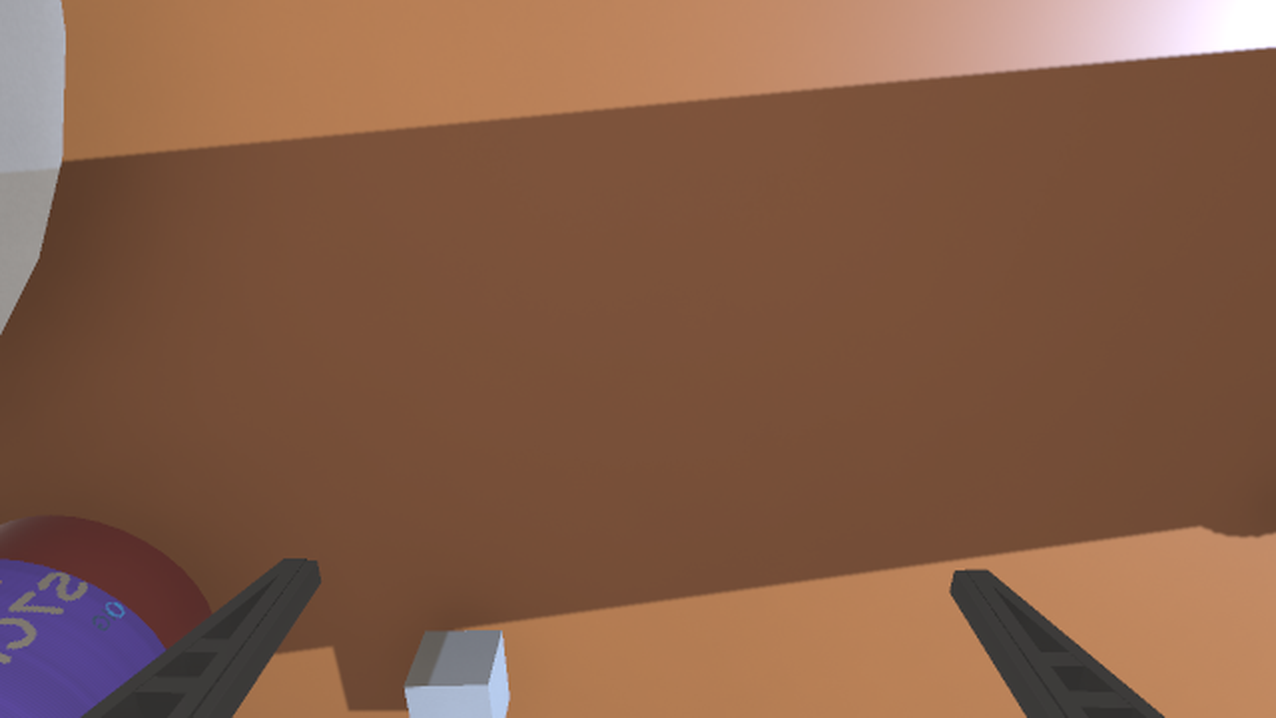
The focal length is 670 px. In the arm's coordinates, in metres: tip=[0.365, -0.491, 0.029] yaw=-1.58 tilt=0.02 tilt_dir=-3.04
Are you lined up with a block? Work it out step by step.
Block: pixel (459, 675)
Spot straight below the gripper: (636, 472)
Gap right in the picture ≈ -0.040 m
Gap up in the picture ≈ -0.046 m
Picture right, in the arm's axes = (cos(yaw), sin(yaw)) = (cos(-1.58), sin(-1.58)) = (-0.009, -1.000)
Picture up, in the arm's axes = (-sin(yaw), cos(yaw)) = (1.000, -0.009)
Move = gap right * picture right + gap up * picture up = -0.040 * (-0.009, -1.000) + (-0.046) * (1.000, -0.009) = (-0.046, 0.040) m
Target = tip + move = (0.365, -0.491) + (-0.046, 0.040) = (0.319, -0.451) m
Distance to move = sqrt((-0.046)^2 + 0.040^2) = 0.061 m
Lined up (within 0.02 m)? 0.061 >= 0.02, so no
